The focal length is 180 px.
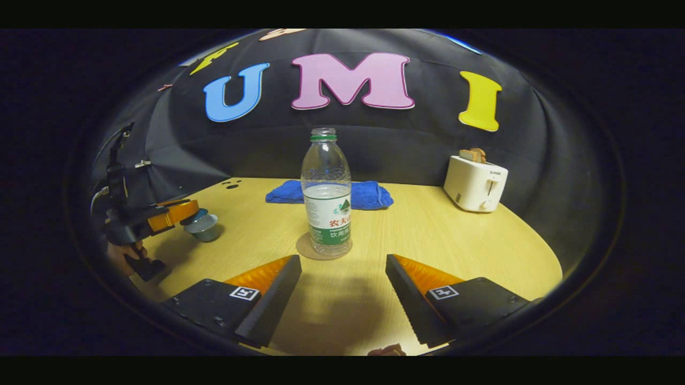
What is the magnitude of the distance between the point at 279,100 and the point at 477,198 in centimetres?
68.1

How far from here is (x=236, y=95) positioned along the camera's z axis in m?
0.416

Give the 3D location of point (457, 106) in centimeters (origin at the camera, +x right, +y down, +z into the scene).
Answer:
(37.1, -33.5, 38.3)

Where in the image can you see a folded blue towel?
(368,195)

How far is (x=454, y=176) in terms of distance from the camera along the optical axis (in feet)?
1.493

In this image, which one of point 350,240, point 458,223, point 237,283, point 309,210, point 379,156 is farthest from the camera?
point 379,156

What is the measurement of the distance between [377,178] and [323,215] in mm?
421

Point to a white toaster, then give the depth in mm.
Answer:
(473, 183), 340 mm

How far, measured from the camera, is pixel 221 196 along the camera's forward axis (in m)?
0.483

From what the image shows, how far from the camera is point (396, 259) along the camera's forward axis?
135mm

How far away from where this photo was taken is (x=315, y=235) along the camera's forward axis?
0.239 meters

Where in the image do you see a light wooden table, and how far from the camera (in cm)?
[455, 240], 27.5 cm

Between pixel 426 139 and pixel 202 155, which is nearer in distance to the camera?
pixel 426 139

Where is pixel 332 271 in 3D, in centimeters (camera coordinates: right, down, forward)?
(-1.6, 12.3, 22.3)

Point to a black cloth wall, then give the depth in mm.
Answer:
(406, 149), 516 mm

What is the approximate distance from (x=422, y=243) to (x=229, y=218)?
43.7 centimetres

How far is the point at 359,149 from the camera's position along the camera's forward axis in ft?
1.762

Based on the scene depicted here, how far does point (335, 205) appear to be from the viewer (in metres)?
0.211

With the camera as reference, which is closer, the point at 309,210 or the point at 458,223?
the point at 309,210

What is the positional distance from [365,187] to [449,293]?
1.528 ft

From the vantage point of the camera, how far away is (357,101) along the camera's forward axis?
1.438ft
